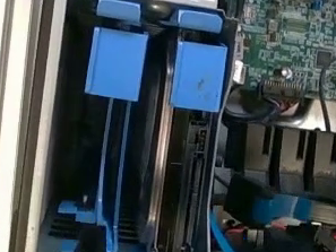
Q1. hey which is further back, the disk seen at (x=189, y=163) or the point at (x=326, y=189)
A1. point at (x=326, y=189)

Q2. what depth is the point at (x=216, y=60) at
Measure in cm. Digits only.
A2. 17.9

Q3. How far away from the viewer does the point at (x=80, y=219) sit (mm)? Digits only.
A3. 208

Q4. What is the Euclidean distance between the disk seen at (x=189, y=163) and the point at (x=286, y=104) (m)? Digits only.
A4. 0.163

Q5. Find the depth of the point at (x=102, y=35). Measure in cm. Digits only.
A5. 17.0

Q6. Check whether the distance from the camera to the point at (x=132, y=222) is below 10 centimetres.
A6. nope

